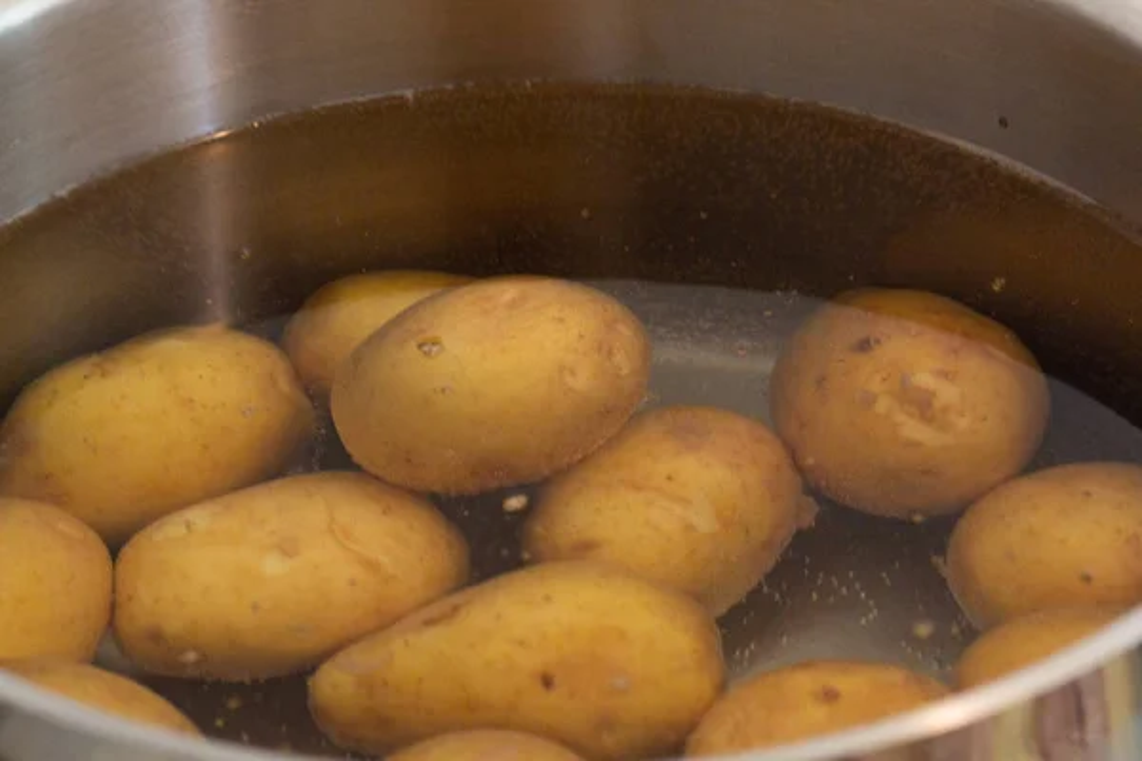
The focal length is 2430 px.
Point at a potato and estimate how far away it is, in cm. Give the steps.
Position in the image: (278, 575)
Edge pixels: (115, 617), (457, 533)
Size in pixels = √((457 - 115)² + (617 - 533)²) = 352 px
Actual size ≈ 7.2 cm
Distance from the camera = focal length · actual size / size in pixels = 2430 · 7.2 / 352 = 49.7 cm
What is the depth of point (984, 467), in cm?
52.7
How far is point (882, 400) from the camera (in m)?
0.530
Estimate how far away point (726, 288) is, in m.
0.612
